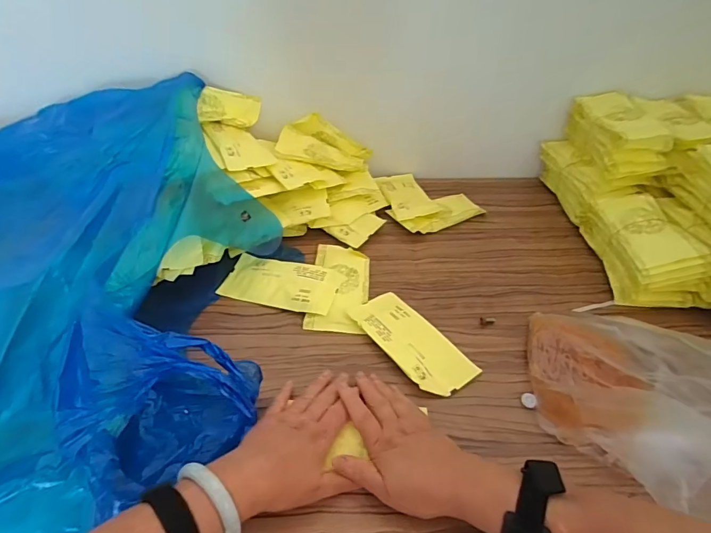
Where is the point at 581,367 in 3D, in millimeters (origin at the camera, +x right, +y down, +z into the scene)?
(267, 120, 503)

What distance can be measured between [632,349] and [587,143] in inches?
15.96

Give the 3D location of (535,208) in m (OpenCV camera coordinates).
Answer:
(0.339, -0.109, 0.805)

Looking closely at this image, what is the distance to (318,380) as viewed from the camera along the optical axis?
503 mm

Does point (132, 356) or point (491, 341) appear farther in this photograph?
point (491, 341)

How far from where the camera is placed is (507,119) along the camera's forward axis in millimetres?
1184

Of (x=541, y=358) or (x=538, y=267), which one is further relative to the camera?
(x=538, y=267)

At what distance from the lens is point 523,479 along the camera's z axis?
35.0cm

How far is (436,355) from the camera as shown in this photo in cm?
53.6

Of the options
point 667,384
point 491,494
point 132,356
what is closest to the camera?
point 491,494

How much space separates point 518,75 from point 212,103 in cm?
81.6

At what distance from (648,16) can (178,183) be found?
988 mm

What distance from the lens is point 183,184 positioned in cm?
62.2

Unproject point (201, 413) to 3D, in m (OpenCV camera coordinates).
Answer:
(-0.173, 0.165, 0.479)

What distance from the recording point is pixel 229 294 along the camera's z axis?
0.626 m

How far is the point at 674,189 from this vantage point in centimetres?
67.2

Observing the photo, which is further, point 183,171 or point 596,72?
point 596,72

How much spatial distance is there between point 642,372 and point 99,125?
2.663 ft

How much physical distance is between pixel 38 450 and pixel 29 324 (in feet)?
0.434

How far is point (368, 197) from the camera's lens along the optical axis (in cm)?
77.7

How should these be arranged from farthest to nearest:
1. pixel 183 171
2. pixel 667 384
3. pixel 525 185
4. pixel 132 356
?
1. pixel 525 185
2. pixel 183 171
3. pixel 667 384
4. pixel 132 356

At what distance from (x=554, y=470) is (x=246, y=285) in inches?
17.89

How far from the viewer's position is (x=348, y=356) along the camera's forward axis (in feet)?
1.777
